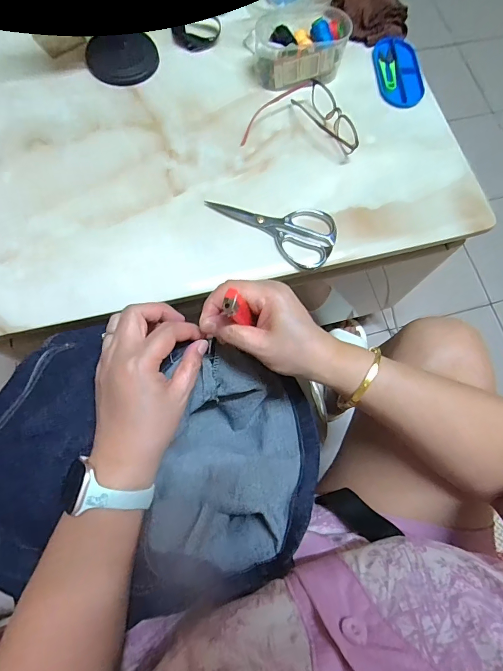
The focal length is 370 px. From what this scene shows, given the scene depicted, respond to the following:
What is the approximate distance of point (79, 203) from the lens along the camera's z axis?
50.0 centimetres

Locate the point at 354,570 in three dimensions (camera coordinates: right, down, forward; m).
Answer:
(0.073, 0.165, 0.259)

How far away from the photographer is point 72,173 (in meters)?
0.511

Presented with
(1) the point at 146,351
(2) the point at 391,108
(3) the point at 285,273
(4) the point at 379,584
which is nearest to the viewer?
(4) the point at 379,584

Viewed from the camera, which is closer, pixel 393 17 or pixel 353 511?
pixel 353 511

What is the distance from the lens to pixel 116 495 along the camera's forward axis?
0.287 metres

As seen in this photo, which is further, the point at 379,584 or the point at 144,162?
the point at 144,162

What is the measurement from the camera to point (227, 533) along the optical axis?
0.334 m

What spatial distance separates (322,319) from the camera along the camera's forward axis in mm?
908

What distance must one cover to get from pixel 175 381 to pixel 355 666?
21.9 cm

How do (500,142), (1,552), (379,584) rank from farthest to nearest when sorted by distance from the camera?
(500,142)
(1,552)
(379,584)

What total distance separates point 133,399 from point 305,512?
0.181 metres

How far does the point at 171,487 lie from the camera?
339mm

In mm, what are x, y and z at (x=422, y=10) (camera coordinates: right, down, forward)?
(708, -1349, 1532)

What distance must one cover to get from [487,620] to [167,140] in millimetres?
619

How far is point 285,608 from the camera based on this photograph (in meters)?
0.245

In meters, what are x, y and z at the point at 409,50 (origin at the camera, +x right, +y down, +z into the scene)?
(0.265, -0.478, 0.619)

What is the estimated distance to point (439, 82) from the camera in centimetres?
131.2

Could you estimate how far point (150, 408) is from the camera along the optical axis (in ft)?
0.973

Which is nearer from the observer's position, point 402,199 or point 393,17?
point 402,199

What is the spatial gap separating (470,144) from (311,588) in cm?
156.9

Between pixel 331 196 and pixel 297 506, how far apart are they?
427mm

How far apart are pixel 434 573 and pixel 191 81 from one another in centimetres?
69.3
